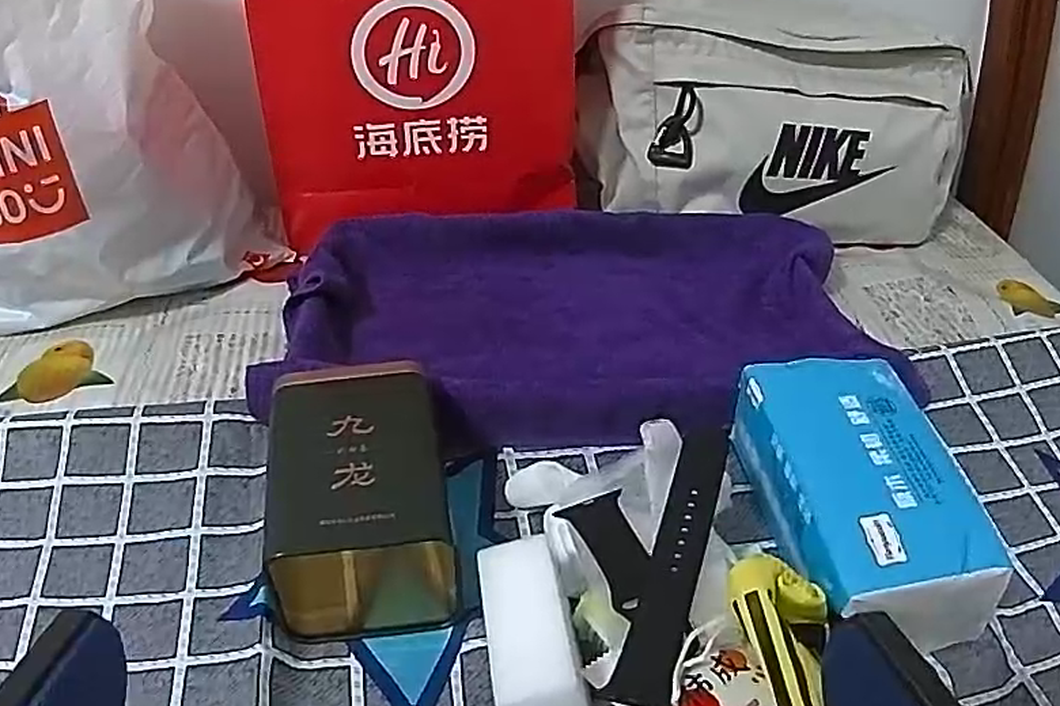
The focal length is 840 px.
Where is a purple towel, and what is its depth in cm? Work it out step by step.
Pixel: (574, 307)
Edge pixels: (284, 345), (857, 325)
Size in pixels = sqrt((857 - 284)^2 + (345 - 325)^2) = 573 px
Real size ≈ 34.6 cm
Distance from the camera = focal length * real size / size in pixels = 840 * 34.6 / 573 = 50.7 cm
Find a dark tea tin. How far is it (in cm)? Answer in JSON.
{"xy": [356, 511], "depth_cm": 33.6}
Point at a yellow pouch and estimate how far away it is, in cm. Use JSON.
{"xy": [791, 687], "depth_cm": 25.9}
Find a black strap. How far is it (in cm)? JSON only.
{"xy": [662, 565], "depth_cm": 31.8}
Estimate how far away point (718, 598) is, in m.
0.307
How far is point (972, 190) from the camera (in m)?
0.803
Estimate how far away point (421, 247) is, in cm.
59.5
